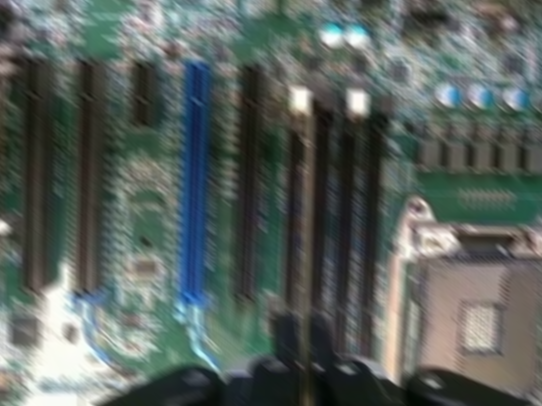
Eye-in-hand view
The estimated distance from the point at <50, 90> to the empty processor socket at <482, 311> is 19 centimeters.
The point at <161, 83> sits 19 centimeters from the camera.
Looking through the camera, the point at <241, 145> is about 19 centimeters away.
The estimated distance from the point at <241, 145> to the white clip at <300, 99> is 3 centimeters.
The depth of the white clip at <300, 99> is 17 centimeters.
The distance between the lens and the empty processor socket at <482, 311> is 20 centimeters.
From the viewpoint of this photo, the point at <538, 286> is 20 centimeters away.
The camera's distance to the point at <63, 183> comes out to 19 centimeters.
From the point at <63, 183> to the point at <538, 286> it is 19 centimeters.
